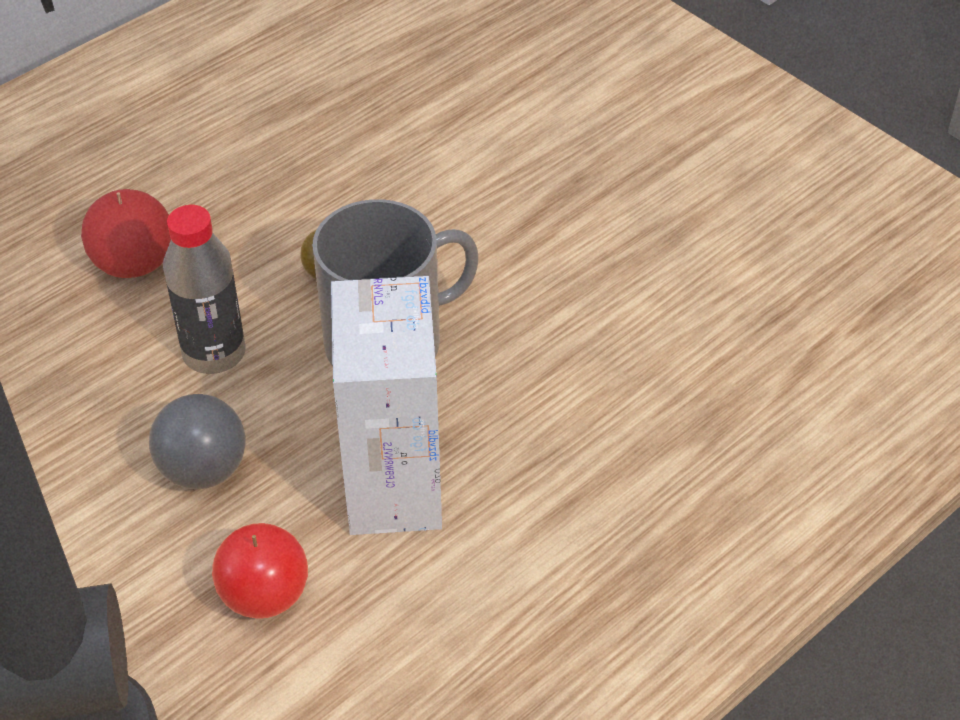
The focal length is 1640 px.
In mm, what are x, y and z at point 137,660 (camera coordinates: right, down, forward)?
(-223, 196, 1068)

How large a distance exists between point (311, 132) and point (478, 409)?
1.119ft

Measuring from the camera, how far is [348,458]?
106.7 cm

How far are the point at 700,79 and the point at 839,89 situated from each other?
4.719 ft

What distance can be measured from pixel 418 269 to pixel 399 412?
5.98 inches

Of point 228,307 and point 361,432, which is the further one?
point 228,307

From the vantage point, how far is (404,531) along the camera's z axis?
3.717 ft

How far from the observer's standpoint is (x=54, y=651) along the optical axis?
34.69 inches

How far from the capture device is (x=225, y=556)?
105.8 cm

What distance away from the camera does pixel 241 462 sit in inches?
46.24

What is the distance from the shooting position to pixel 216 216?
134.2 cm

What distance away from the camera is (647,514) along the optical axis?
45.00 inches

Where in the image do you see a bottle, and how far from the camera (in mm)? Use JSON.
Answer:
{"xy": [202, 293], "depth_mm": 1165}

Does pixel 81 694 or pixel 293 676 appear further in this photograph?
pixel 293 676

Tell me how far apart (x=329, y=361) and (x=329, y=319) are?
2.14 inches

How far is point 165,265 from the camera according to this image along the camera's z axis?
3.823 feet

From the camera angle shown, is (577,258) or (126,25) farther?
(126,25)

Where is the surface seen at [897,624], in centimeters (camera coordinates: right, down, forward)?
(53.8, 34.1, 210.9)
